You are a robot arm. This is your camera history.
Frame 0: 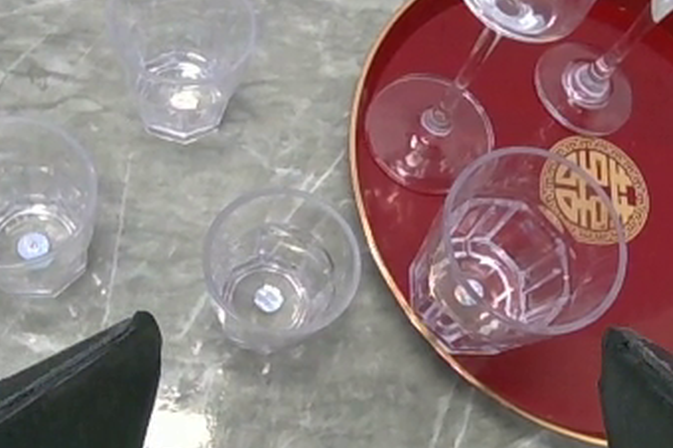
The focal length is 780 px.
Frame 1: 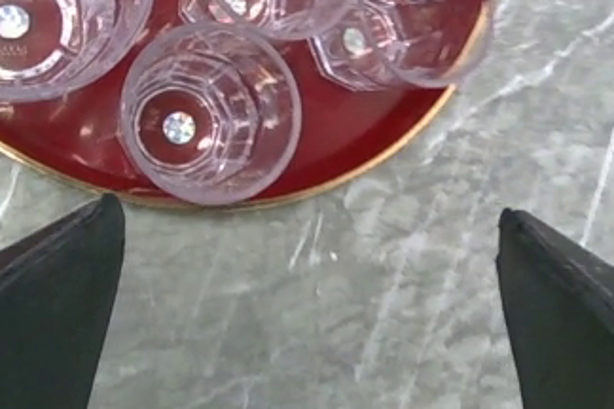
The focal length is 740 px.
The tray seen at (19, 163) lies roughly 19.4 centimeters from the fingertips.
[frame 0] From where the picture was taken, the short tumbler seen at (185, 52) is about 41.2 centimeters away.
